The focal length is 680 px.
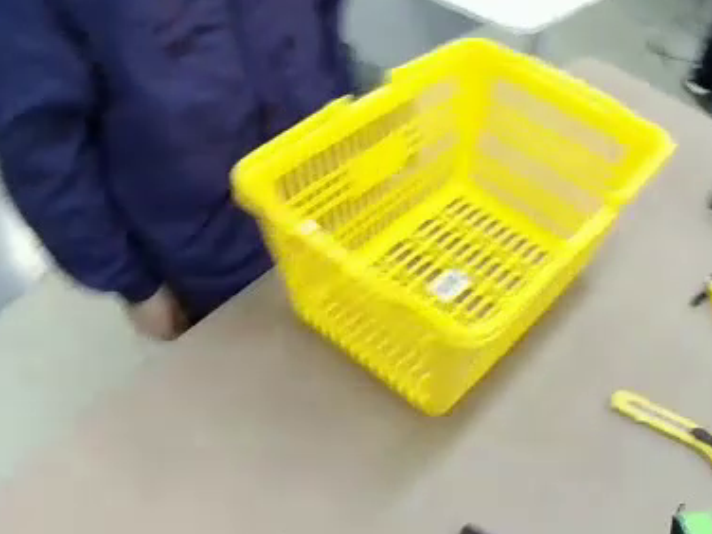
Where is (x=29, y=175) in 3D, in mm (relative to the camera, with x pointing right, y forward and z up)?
(-350, 677, 105)

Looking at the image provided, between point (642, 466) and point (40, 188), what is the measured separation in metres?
0.682

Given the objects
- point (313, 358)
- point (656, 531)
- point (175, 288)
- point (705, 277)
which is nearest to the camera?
point (656, 531)

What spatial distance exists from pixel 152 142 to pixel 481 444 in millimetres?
452

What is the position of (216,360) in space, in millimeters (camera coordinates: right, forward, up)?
(-138, 660, -89)

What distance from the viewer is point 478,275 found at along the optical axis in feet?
2.418

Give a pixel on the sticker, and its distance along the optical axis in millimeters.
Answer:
[445, 283], 725 millimeters

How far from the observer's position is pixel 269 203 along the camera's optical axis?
54.1 cm

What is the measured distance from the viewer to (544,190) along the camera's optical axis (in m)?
0.745

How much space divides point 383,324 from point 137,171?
0.354 meters

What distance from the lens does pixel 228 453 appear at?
0.596 m

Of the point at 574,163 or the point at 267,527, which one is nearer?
the point at 267,527

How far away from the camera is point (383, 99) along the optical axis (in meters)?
0.634

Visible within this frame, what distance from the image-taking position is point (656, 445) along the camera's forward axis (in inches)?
23.95

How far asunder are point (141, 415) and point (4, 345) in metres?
1.377

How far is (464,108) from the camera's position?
0.749 m

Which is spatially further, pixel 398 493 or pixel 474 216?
pixel 474 216

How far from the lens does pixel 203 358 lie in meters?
0.661

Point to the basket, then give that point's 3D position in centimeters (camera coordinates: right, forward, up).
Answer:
(400, 356), at (3.7, 56.4, -7.4)
